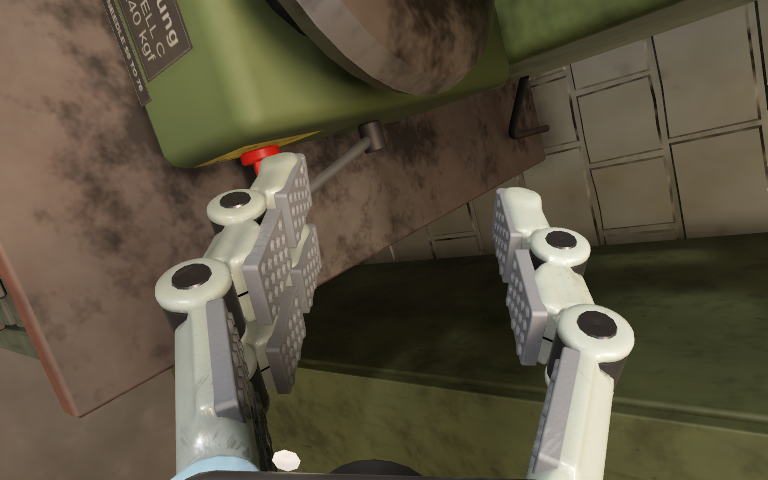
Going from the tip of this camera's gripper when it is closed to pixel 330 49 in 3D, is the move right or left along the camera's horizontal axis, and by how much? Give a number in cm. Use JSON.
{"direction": "left", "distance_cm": 3.1}

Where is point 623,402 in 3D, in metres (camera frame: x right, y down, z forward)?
(0.218, 0.148, 0.416)

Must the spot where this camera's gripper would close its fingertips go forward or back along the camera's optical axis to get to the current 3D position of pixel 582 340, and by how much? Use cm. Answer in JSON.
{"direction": "back", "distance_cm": 5.4}

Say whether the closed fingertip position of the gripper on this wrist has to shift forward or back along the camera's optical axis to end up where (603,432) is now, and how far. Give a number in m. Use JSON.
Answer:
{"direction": "back", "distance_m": 0.063}

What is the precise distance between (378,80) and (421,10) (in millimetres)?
40

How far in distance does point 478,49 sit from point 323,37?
0.368ft

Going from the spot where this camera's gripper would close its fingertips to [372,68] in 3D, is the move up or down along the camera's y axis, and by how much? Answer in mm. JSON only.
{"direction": "up", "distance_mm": 78}

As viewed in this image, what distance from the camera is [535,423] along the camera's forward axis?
1.516ft

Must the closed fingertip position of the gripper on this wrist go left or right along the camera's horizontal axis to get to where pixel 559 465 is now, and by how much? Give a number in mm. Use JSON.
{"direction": "right", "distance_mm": 22}

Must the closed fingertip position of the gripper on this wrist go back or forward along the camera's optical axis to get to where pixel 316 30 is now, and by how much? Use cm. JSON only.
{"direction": "forward", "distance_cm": 5.8}

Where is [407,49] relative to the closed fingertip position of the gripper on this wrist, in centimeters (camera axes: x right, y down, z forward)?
(0.6, -8.8, 7.5)

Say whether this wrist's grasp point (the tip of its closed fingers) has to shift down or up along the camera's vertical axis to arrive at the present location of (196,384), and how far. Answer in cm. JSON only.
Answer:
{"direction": "down", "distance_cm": 2.8}

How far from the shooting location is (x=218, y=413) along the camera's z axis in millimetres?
69

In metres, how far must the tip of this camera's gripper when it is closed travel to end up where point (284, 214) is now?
0.040

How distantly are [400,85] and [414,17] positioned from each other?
0.033m

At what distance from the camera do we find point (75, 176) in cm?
27.5

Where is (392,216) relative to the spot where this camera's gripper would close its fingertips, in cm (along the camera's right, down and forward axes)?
(0.3, -2.1, 35.1)

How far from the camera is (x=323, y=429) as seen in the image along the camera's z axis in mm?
714

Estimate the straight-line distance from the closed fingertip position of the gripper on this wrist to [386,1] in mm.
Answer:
118

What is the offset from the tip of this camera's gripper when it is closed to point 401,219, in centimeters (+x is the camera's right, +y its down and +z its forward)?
(1.4, -1.8, 36.2)
